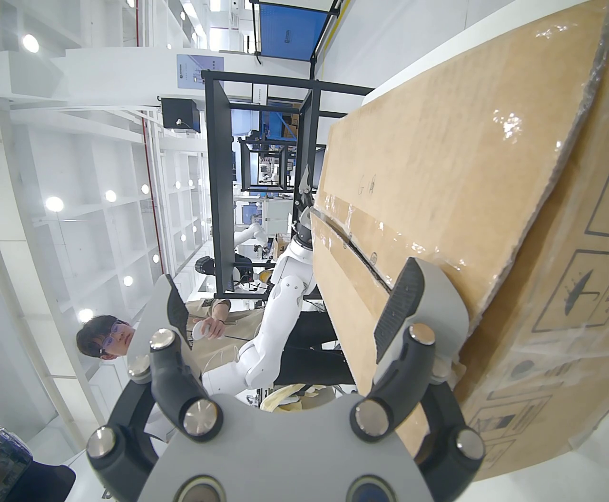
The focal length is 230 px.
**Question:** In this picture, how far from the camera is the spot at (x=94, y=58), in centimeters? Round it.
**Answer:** 259

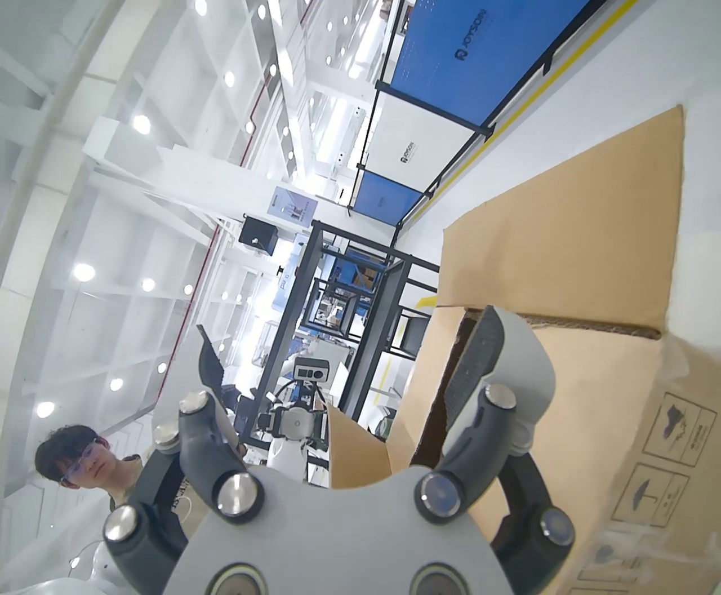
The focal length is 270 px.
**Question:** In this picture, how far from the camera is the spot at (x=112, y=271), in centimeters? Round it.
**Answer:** 351

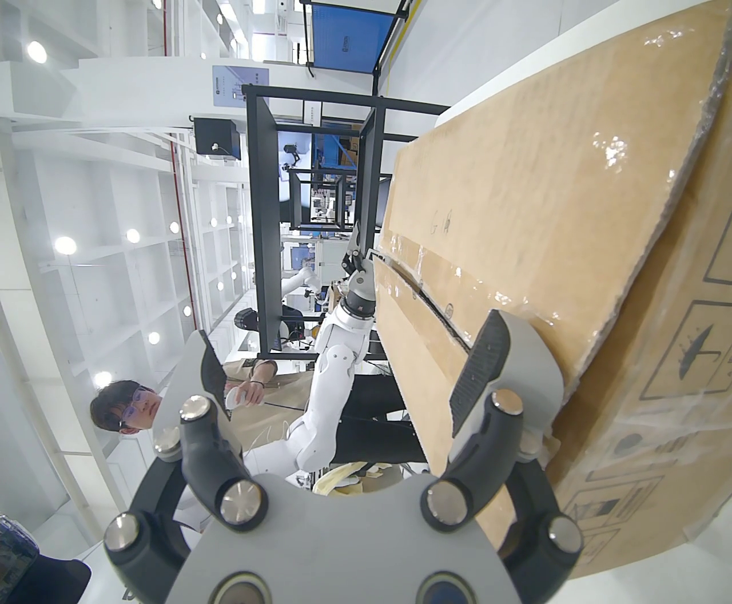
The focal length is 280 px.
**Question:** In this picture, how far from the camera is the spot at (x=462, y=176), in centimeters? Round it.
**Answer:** 16

